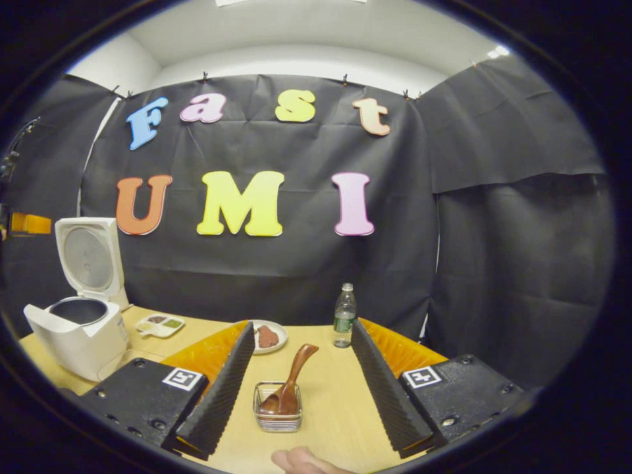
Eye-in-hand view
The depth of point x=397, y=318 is 87.1 centimeters.
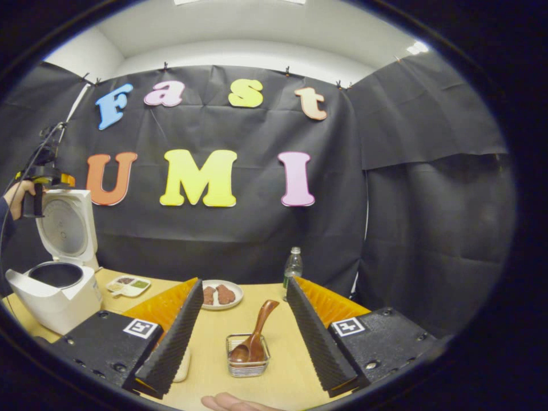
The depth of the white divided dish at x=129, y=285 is 45.2 centimeters.
